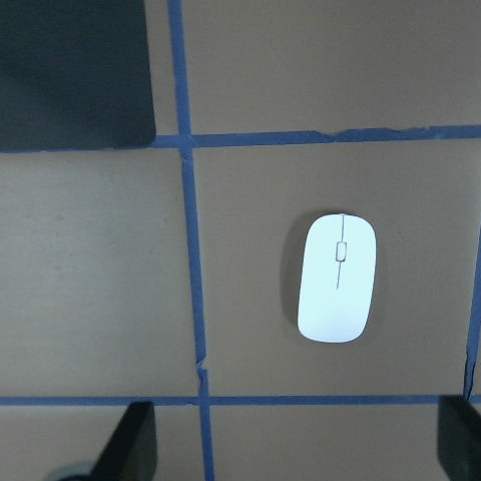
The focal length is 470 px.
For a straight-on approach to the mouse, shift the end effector 5.2 cm right and 1.7 cm up.
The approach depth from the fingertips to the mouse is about 21.9 cm.
